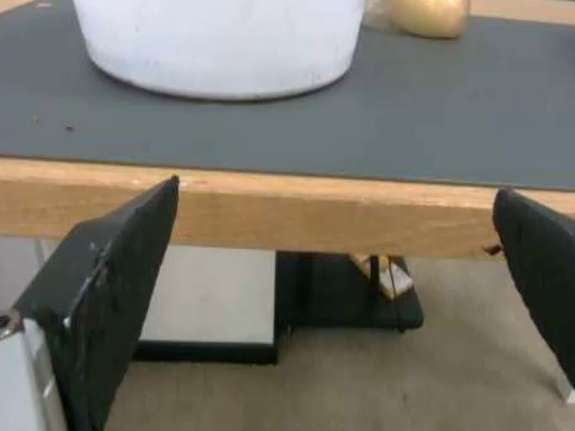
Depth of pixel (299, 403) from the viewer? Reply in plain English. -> Roughly 1041 millimetres from the viewpoint.
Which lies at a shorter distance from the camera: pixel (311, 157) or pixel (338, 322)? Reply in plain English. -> Pixel (311, 157) is nearer the lens.
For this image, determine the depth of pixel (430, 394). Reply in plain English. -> It's about 1073 millimetres away.
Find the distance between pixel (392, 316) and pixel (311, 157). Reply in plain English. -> Approximately 1062 millimetres.
